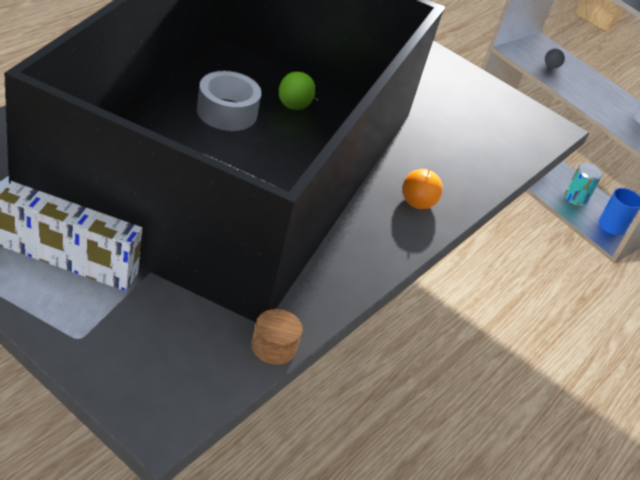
What distance separates the spot at (83, 2) from the camera?
Around 2.94 m.
Find the depth of the spot at (63, 19).
Around 2.84 m.
depth from camera for the box @ (69, 236)
Around 1.14 m.
What's the length of the vector from the cylinder @ (276, 336) to the box @ (69, 236)?
Around 0.29 m.
Which has the larger depth value, the spot at (316, 134) or the cylinder @ (276, 336)?
The spot at (316, 134).
What's the distance between the spot at (261, 283) and the spot at (63, 19)?
Around 2.01 m.
